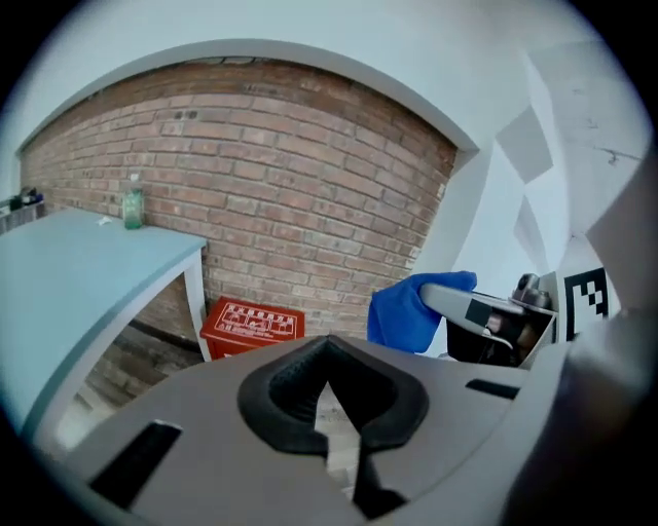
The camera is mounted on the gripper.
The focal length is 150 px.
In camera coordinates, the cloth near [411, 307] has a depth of 6in.
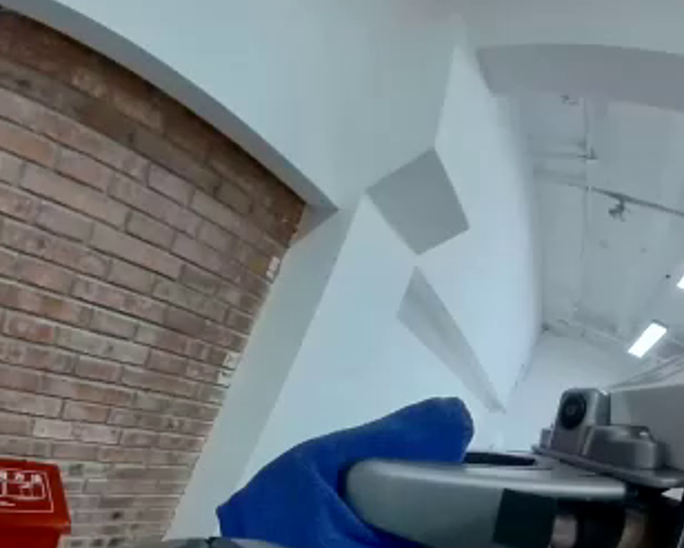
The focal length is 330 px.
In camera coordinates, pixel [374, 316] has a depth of 46in.
